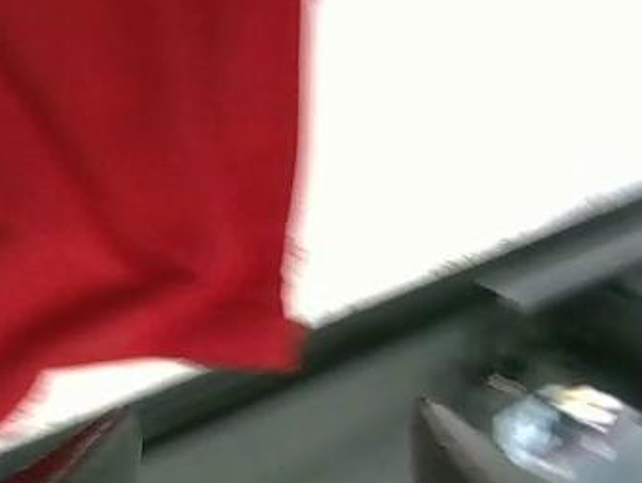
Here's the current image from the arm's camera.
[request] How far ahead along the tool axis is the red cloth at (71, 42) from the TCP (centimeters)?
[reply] About 12.7 cm along the axis.
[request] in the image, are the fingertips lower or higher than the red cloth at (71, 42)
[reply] The fingertips are lower in the image.
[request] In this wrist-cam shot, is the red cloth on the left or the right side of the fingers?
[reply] Left for the red cloth.
